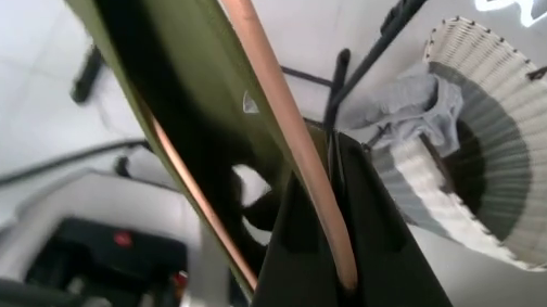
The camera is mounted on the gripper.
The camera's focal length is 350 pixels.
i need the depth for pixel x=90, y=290 75.0 cm
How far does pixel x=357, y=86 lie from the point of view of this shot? 113.0 cm
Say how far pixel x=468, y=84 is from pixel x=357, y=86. 36.2 cm
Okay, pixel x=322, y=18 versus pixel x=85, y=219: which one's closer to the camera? pixel x=85, y=219
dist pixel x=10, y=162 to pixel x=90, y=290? 50.0 cm
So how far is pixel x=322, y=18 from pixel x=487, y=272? 98.3 cm
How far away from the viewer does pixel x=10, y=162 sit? 100.5 cm
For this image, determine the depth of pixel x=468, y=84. 83.9 cm
